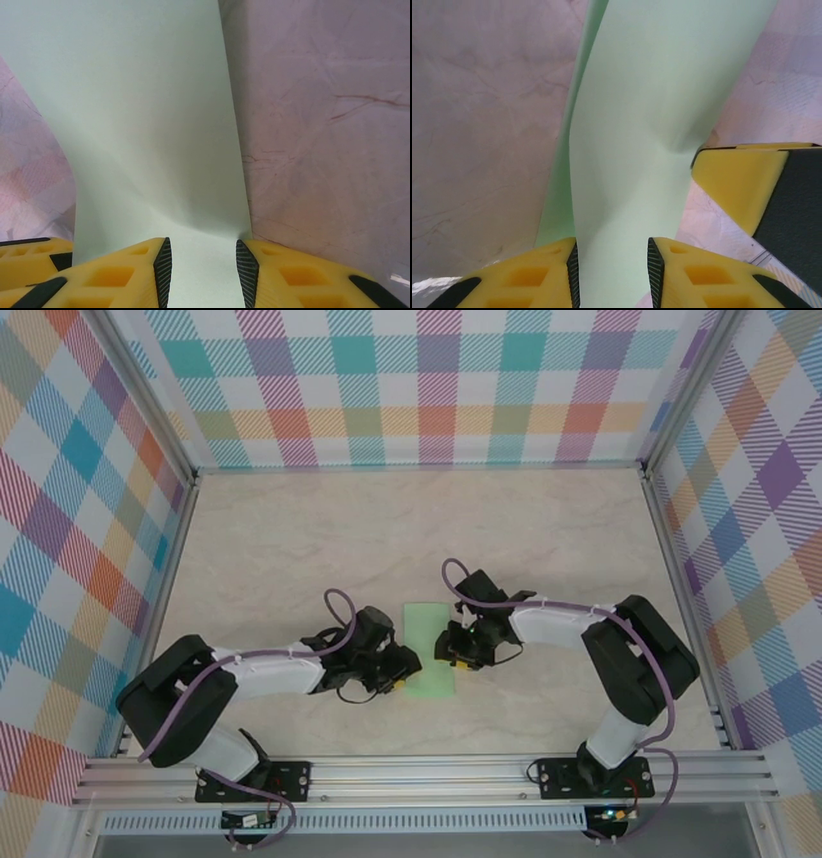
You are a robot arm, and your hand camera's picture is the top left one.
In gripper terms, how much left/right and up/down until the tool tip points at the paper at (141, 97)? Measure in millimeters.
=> Shift it 21 millimeters left and 53 millimeters up.
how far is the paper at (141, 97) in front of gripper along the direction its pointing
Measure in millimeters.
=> Approximately 14 millimeters.
